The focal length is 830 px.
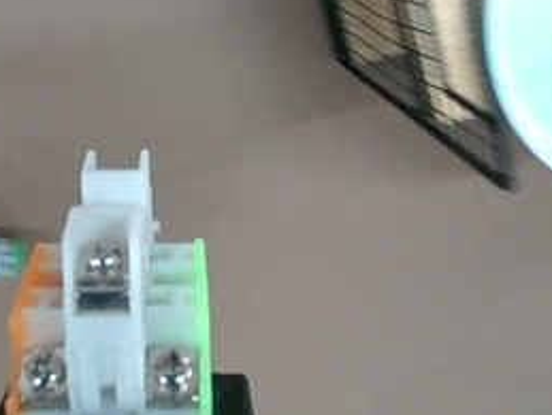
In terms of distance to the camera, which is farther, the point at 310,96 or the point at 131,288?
the point at 310,96

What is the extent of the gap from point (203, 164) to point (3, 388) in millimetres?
222

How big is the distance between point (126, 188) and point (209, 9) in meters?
0.410

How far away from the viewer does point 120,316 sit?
11.5cm

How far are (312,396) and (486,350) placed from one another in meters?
0.137

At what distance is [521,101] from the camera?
394 mm

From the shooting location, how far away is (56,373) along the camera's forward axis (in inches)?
4.79

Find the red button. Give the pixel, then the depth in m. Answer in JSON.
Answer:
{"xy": [109, 371], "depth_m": 0.117}

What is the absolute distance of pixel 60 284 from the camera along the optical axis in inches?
5.31

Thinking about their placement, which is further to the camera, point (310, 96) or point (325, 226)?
point (325, 226)

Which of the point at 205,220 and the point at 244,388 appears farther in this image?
the point at 205,220

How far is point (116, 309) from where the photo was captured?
0.379 ft

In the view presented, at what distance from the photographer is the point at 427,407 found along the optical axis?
67.3 centimetres

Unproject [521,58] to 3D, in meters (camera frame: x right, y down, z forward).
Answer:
(0.112, -0.069, 0.389)

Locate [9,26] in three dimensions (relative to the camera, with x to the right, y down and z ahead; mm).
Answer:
(-170, -115, 503)

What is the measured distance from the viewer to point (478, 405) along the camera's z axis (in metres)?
0.680

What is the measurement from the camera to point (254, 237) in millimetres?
590

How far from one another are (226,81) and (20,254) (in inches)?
7.02
